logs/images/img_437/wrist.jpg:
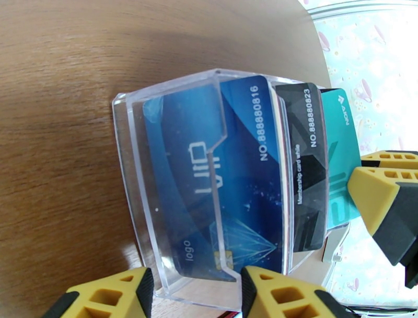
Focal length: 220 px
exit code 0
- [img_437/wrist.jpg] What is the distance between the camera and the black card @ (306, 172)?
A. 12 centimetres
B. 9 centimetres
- B
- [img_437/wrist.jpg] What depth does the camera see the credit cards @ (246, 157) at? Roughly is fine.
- 7 centimetres
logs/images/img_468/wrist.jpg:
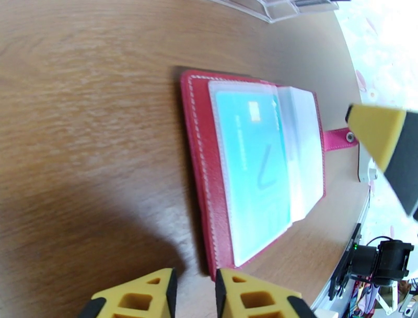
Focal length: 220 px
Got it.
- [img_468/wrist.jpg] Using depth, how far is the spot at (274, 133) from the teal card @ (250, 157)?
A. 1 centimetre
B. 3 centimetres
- B
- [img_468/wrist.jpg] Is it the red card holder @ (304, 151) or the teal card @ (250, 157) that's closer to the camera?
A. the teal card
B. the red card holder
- A
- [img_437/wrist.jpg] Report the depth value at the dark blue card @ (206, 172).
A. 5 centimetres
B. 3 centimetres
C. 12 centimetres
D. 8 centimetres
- D
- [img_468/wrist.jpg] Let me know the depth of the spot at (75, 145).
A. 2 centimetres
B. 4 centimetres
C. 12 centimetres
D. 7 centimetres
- D
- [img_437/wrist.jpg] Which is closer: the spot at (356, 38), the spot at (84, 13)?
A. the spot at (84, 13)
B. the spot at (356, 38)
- A
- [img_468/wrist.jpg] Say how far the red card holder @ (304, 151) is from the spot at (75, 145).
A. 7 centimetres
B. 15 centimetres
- B
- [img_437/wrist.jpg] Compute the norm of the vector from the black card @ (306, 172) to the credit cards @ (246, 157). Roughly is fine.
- 3 centimetres
